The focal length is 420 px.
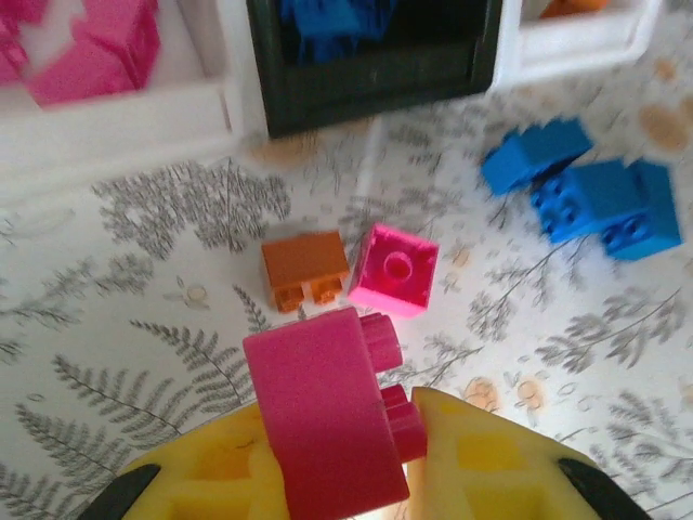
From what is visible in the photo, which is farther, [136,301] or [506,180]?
[506,180]

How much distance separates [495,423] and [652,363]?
8.03 inches

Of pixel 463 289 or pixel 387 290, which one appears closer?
pixel 387 290

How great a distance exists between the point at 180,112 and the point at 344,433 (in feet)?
0.459

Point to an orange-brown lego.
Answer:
(304, 269)

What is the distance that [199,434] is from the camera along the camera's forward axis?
0.240 ft

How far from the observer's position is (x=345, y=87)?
0.606 feet

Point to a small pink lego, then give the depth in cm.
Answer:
(394, 269), 18.3 cm

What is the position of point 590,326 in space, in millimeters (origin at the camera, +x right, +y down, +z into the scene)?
(128, 35, 222)

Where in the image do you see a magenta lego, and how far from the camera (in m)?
(323, 418), 0.071 m

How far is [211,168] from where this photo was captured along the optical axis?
0.200 meters

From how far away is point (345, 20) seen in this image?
0.202m

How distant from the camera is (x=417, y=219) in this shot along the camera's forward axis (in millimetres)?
218

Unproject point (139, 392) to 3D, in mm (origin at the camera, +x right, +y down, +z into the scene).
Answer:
(-83, 52, 164)

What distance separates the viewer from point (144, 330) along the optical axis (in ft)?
0.563

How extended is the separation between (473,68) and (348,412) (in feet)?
0.628

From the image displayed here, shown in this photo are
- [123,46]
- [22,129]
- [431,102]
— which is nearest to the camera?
[22,129]

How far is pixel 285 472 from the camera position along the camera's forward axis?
69mm

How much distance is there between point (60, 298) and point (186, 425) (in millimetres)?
72

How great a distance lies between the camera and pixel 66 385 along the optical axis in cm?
15.9
